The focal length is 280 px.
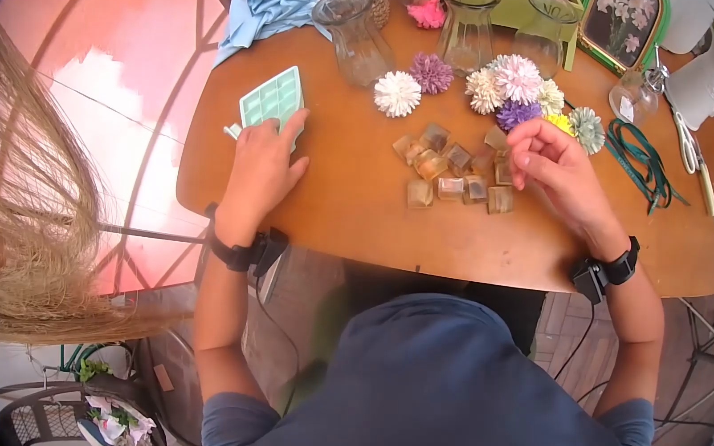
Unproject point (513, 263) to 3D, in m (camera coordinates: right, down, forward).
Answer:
(0.198, 0.054, 0.306)

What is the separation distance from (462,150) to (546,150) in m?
0.12

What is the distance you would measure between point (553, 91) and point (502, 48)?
3.81 inches

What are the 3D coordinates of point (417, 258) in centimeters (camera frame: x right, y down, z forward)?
(7.5, 4.5, 33.8)

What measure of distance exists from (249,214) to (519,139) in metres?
0.30

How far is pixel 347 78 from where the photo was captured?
0.39 metres

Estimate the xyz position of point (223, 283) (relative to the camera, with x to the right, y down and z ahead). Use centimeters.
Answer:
(-16.5, 7.5, 30.6)

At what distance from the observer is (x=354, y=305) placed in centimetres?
58.5

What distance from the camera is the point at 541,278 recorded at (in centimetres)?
29.5

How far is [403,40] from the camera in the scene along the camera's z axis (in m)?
0.38

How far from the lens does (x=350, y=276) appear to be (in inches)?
22.66

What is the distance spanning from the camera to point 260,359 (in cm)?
129.6

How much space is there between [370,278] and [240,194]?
344 mm

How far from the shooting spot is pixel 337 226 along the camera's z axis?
369 mm

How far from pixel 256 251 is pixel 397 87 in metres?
0.28

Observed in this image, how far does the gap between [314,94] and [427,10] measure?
23.8 centimetres

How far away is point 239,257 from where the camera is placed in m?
0.31

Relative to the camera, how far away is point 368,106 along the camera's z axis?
0.38 metres
